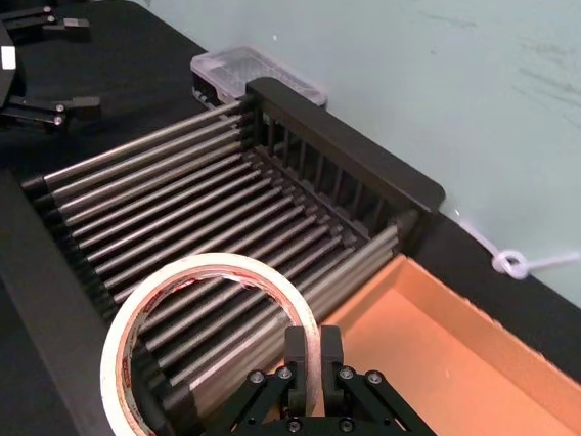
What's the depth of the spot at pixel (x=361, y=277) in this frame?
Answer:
About 28.2 centimetres
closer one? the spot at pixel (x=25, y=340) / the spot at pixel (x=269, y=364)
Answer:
The spot at pixel (x=269, y=364)
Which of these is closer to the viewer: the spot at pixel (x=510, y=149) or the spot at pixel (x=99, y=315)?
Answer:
The spot at pixel (x=99, y=315)
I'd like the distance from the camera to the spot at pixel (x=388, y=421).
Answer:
About 13.2 centimetres
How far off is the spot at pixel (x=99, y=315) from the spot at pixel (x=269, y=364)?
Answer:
About 10.1 centimetres
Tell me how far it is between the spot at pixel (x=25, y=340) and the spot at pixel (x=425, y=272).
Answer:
About 29.5 centimetres
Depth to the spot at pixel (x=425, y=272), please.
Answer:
About 30.4 centimetres
